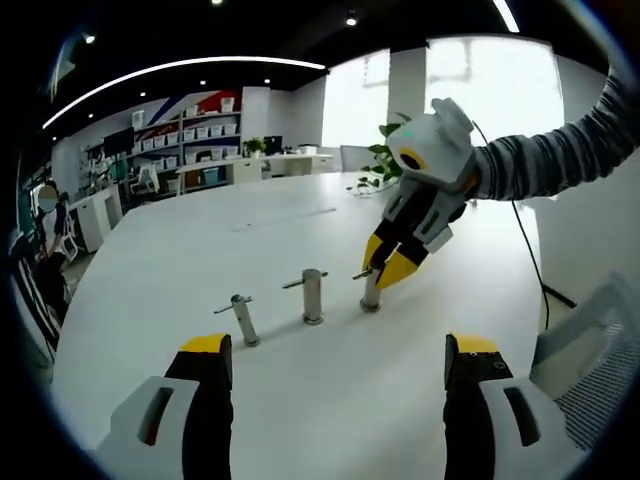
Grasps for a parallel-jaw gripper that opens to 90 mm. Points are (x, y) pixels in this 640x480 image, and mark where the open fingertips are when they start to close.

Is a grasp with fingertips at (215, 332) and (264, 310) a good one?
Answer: Yes

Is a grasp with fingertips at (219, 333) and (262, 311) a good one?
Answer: Yes

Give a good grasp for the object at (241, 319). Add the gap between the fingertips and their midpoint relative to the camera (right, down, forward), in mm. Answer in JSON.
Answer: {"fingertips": [[227, 341], [257, 307]], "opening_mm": 53, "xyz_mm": [-87, 75, 182]}

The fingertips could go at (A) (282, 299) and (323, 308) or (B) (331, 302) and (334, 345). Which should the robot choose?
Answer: A

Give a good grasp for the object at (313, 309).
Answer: [[297, 293], [326, 302]]

